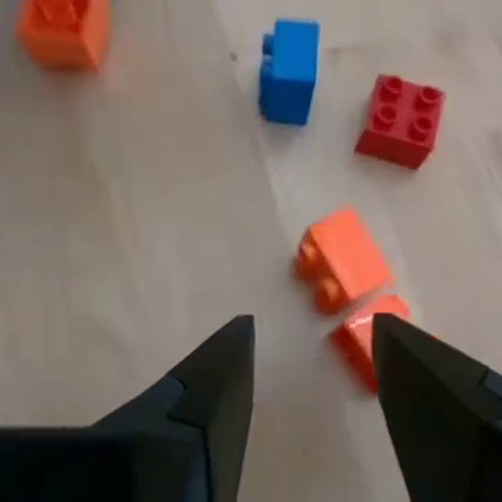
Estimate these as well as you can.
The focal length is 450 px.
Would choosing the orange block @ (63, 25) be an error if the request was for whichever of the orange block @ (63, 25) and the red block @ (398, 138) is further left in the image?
no
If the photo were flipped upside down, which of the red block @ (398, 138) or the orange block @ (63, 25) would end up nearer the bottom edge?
the orange block
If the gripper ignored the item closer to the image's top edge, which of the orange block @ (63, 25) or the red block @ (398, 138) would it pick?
the red block
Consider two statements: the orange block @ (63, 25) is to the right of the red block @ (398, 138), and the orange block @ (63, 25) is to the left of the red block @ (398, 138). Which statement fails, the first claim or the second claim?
the first claim
